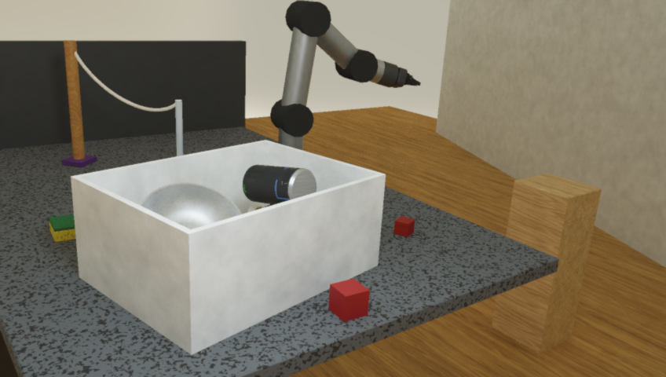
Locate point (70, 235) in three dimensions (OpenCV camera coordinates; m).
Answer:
(-0.480, 0.085, 1.089)

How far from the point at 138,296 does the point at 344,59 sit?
0.91 m

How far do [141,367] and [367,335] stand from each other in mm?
314

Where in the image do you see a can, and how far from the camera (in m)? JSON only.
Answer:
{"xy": [277, 184], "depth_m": 0.971}

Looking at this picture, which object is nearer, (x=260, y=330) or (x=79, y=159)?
(x=260, y=330)

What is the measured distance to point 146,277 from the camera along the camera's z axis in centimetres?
81.3

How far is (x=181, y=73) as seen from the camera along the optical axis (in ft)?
6.20

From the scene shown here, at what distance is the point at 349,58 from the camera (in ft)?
5.07

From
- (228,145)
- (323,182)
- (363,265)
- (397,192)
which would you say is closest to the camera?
(363,265)

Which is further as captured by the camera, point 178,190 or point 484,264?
point 484,264

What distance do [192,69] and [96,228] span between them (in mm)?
1119

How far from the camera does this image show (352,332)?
0.85 metres

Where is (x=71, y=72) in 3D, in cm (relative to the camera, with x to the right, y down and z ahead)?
(-64.3, -28.5, 146.6)

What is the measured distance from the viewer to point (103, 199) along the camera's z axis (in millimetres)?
851

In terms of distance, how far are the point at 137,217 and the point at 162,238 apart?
59 mm

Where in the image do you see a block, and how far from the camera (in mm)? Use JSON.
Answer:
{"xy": [404, 226], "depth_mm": 1191}

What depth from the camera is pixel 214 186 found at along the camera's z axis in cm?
111.3

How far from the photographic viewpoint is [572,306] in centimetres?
236.1

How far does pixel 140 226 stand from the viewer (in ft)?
2.61
